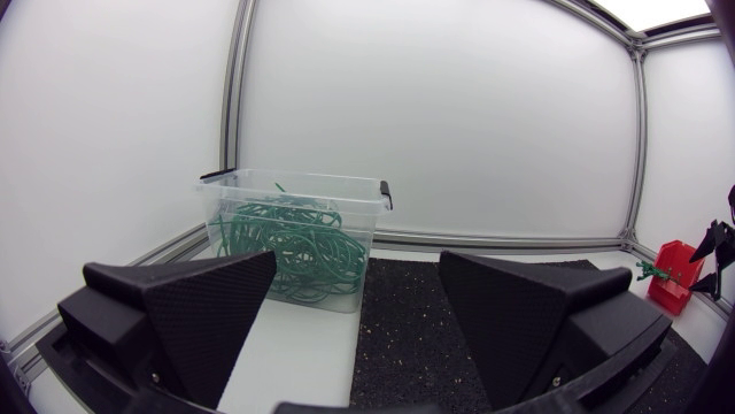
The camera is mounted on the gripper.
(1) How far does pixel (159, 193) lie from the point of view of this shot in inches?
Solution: 15.2
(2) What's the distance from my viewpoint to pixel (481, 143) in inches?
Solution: 23.1
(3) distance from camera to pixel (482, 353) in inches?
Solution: 2.6
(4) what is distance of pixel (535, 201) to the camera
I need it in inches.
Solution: 23.6
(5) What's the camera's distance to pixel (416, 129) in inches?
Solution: 23.5
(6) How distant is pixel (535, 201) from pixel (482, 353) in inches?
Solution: 27.5
